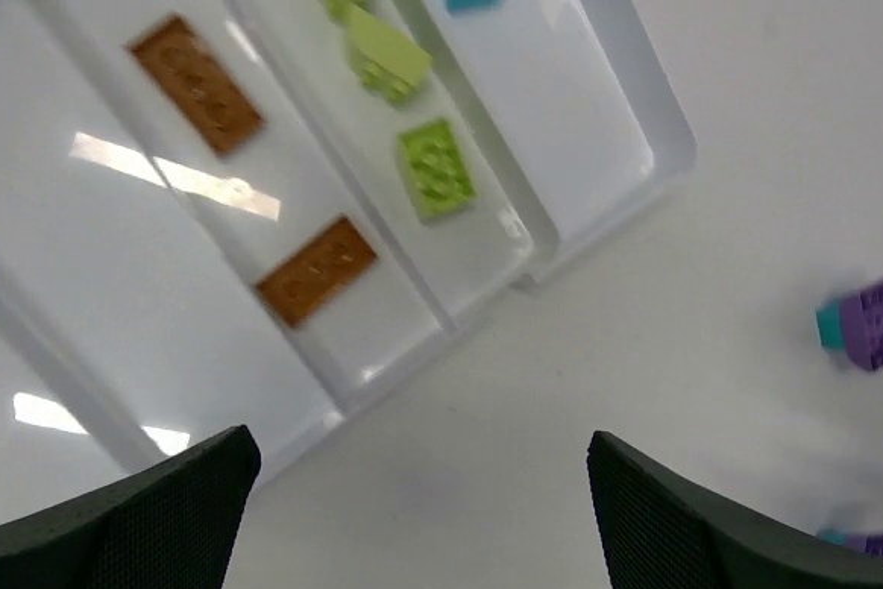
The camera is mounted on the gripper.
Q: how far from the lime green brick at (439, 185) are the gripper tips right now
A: 8.3 inches
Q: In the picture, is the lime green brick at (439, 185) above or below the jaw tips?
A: above
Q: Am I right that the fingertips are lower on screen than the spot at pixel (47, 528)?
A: no
